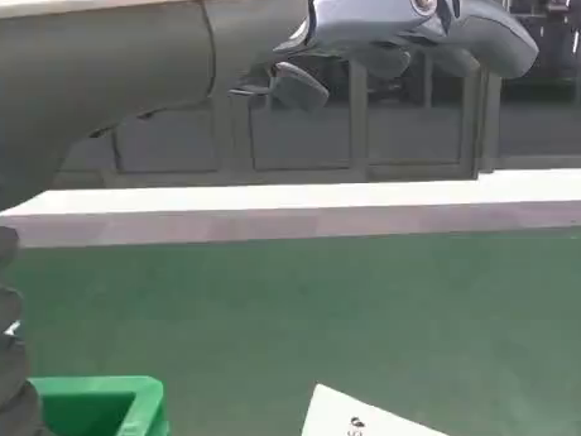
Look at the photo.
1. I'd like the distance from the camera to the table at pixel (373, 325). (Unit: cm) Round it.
60 cm.
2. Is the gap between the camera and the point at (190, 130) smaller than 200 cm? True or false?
False.
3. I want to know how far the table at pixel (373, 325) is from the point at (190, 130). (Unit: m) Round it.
2.68 m.
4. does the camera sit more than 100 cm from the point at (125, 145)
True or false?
True.
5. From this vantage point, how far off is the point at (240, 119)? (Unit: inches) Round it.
121 in.
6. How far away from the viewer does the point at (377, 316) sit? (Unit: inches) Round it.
24 in.
